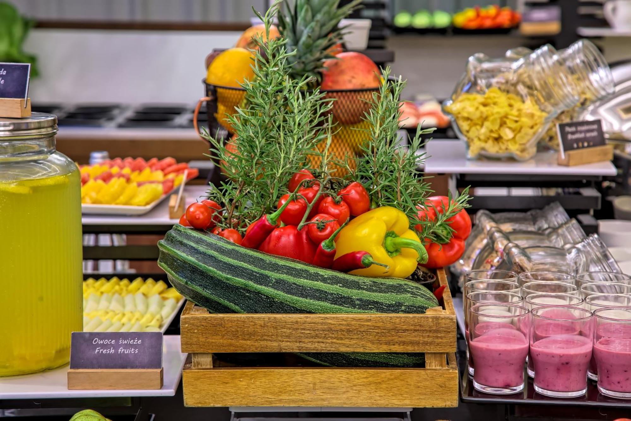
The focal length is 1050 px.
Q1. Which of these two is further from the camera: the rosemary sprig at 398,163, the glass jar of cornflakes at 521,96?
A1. The glass jar of cornflakes is further away.

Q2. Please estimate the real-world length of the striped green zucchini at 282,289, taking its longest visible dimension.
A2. About 297 millimetres, I think.

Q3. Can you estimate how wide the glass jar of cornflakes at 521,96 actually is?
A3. The glass jar of cornflakes at 521,96: about 145 millimetres.

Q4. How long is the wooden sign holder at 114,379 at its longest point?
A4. I'd put the wooden sign holder at 114,379 at 105 millimetres.

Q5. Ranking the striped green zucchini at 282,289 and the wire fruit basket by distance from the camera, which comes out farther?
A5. The wire fruit basket is further.

